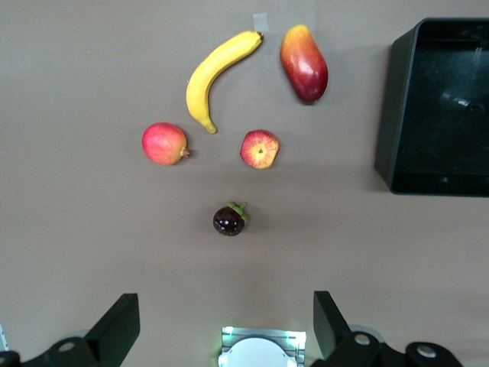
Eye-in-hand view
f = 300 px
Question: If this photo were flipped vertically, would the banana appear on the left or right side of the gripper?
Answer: left

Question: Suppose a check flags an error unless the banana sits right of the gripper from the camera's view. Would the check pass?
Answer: no

